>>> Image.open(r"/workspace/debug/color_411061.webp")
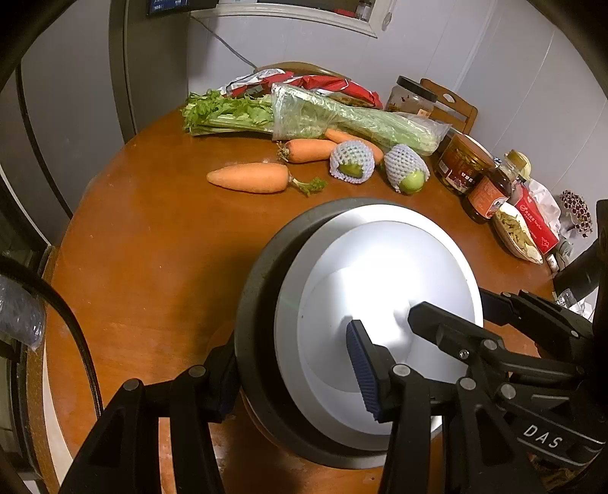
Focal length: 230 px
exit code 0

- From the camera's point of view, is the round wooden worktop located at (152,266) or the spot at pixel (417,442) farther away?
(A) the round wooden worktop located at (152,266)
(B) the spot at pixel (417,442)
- (A)
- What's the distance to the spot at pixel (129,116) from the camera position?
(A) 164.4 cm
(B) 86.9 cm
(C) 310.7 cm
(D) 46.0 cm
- (D)
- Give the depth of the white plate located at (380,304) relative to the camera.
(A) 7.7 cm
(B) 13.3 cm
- (B)
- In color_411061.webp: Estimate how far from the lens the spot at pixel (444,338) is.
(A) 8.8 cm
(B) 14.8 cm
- (A)
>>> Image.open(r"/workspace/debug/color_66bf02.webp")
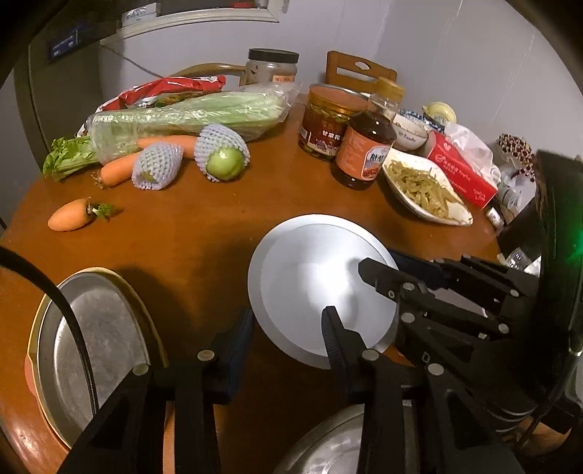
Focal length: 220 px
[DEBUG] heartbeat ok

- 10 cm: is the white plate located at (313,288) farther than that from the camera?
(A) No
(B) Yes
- (B)
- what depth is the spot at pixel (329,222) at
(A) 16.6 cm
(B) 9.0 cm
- (A)
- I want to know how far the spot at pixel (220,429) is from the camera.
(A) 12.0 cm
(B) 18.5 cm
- (A)
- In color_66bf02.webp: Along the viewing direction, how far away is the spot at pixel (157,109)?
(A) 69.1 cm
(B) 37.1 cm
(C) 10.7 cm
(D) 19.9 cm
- (D)
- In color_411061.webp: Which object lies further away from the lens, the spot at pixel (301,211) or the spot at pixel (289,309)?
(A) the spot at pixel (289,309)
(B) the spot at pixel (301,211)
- (B)
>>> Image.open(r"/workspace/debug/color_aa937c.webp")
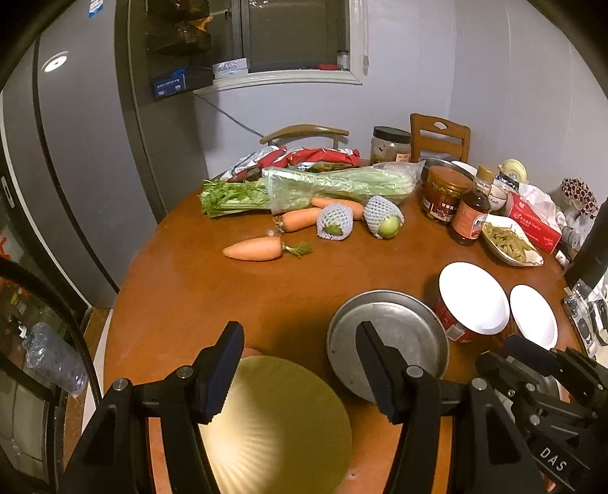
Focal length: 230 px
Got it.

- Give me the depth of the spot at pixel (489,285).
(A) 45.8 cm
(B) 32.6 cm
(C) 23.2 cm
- (C)
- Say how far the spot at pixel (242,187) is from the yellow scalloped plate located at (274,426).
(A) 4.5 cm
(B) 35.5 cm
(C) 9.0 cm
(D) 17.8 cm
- (B)
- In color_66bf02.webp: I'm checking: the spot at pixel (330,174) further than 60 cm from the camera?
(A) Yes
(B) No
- (B)
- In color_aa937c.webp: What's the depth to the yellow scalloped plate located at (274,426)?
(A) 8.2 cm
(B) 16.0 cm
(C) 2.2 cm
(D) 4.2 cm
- (B)
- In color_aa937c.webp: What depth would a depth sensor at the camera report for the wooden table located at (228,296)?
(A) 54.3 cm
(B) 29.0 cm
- (B)
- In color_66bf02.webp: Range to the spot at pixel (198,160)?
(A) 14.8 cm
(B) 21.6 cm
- (B)
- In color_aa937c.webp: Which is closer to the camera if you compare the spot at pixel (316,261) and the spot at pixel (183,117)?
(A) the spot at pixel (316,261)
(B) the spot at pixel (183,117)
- (A)
